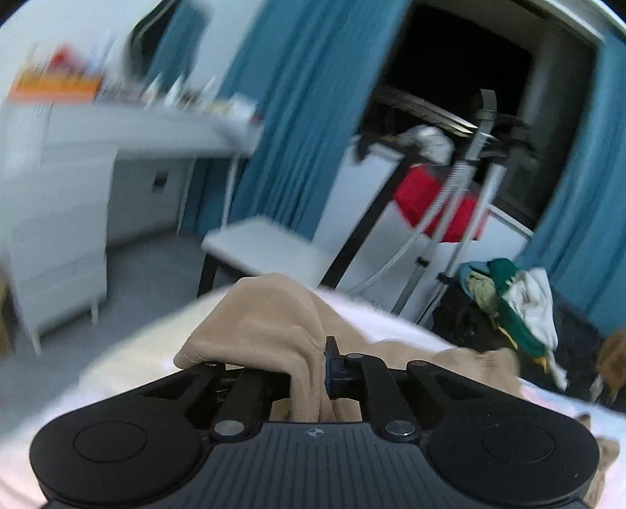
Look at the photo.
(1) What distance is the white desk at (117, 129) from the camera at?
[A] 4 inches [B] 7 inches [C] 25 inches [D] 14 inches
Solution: [C]
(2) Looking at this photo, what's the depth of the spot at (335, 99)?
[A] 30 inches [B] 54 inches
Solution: [B]
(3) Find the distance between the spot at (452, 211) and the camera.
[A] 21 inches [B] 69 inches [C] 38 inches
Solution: [C]
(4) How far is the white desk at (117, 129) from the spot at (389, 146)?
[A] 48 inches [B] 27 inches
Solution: [A]
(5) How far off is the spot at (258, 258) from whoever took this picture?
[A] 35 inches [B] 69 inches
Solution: [A]
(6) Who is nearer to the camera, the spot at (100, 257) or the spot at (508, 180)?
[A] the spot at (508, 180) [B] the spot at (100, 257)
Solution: [B]
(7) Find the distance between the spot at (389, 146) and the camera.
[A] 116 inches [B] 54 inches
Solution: [B]
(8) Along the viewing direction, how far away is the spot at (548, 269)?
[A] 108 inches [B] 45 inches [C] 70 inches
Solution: [B]
